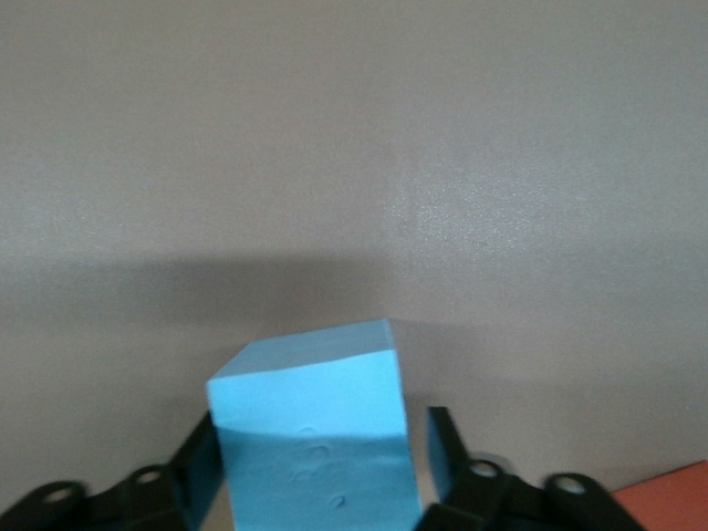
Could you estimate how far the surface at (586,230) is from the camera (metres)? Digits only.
0.189
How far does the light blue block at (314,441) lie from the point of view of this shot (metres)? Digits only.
0.134
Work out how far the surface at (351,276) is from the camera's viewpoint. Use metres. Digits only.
0.190
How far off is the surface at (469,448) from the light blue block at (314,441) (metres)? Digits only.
0.092
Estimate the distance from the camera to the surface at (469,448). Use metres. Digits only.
0.193
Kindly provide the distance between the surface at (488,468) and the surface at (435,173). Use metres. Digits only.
0.122
